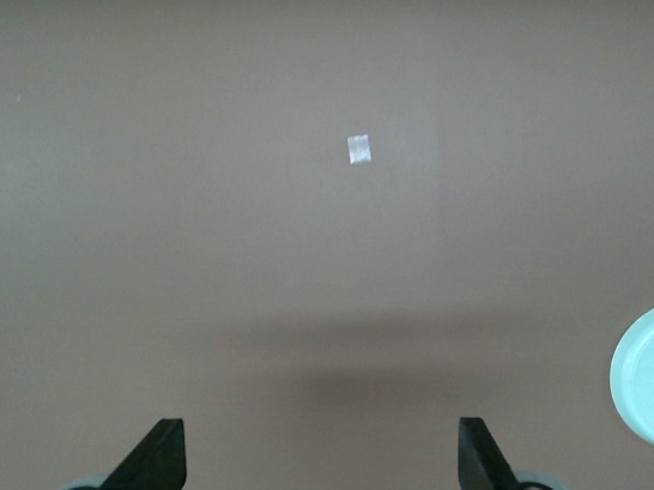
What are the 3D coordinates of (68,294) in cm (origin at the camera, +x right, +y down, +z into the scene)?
(-32.2, 6.2, 59.2)

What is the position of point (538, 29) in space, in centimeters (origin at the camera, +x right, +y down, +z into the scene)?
(23.5, -24.0, 50.5)

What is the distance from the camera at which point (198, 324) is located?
0.575 m

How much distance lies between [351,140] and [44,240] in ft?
1.307

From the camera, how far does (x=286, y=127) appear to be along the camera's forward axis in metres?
0.545

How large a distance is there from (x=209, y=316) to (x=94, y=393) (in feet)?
0.605

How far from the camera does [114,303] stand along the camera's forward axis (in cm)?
58.6

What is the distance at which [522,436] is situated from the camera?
21.26 inches

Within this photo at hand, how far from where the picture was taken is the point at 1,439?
0.617 meters

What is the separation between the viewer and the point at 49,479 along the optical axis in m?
0.614

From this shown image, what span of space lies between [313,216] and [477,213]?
0.191m

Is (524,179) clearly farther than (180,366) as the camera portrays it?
No

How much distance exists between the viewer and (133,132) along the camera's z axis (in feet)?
1.860

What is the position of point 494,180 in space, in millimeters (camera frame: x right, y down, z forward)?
(191, -74, 523)

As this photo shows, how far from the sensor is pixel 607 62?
0.500m

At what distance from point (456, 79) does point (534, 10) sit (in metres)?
0.113

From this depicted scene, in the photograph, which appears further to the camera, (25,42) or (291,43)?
(25,42)

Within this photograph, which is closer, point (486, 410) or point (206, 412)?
point (486, 410)

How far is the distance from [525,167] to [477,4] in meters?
0.189

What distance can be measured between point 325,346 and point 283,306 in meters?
0.070

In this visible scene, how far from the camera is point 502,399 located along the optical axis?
1.771 ft
